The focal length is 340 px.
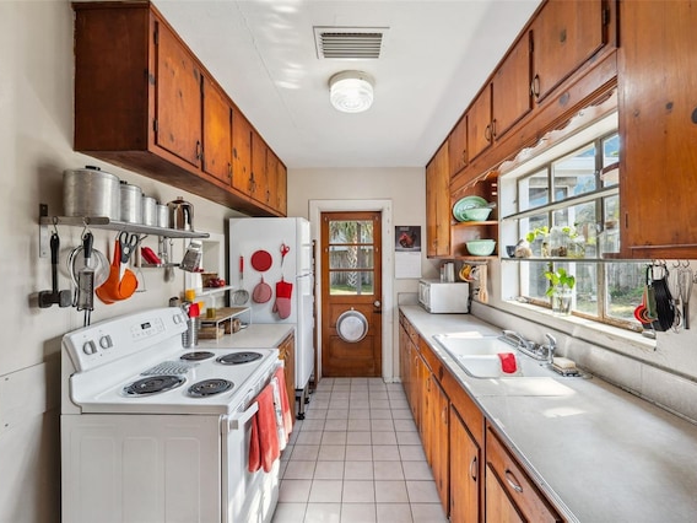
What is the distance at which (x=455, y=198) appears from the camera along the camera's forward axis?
2.88 meters

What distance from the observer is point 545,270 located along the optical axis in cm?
226

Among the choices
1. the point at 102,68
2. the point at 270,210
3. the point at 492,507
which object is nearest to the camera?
the point at 492,507

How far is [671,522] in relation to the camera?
2.26 feet

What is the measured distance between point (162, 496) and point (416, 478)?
63.8 inches

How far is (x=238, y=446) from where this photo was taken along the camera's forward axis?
1428mm

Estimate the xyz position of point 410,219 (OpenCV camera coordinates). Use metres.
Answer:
(0.73, -0.49, 3.97)

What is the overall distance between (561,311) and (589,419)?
3.18 ft

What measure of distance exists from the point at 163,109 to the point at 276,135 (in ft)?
4.81

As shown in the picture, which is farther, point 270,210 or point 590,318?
point 270,210

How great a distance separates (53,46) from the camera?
1.35 m

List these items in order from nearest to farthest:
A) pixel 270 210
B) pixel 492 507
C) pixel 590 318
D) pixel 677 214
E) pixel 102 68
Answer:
pixel 677 214, pixel 492 507, pixel 102 68, pixel 590 318, pixel 270 210

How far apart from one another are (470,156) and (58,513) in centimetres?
279

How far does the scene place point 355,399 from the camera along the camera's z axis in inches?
138

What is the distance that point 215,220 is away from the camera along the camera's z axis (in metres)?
2.97

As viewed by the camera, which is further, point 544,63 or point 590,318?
point 590,318

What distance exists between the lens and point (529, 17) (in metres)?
1.44

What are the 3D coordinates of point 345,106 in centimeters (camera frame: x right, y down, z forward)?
(-2, -93, 204)

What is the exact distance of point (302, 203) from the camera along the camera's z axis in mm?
4014

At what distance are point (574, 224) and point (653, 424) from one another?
3.92ft

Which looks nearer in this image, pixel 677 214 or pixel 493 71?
pixel 677 214

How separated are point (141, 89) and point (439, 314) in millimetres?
2794

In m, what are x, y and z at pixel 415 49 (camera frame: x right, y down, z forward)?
(0.34, -1.06, 1.70)
